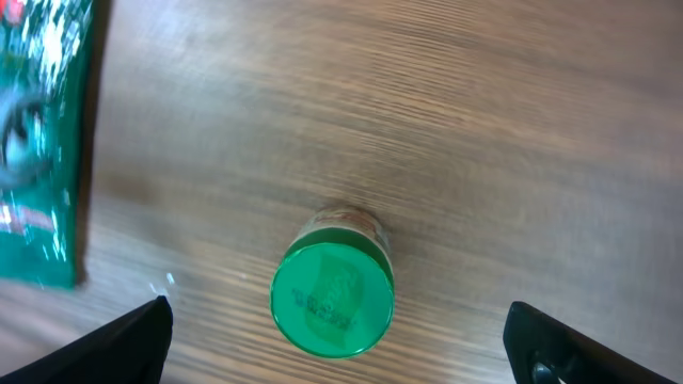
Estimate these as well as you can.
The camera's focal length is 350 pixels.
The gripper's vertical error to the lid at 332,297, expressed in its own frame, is 4.5 centimeters down.
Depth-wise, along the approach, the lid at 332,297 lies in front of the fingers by 5.9 centimeters.
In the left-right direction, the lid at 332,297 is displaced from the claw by 0.3 centimeters to the left.
